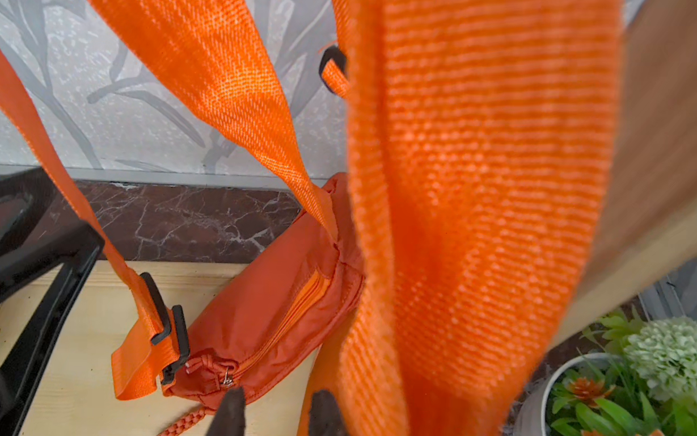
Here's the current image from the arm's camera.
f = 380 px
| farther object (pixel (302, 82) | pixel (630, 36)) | pixel (302, 82) |
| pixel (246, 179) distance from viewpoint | 22.8 in |
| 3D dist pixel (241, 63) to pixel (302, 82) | 13.3 in |
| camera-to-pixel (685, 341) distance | 12.6 in |
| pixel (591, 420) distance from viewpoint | 12.3 in |
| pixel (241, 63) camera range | 5.2 in |
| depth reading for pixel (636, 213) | 4.5 in |
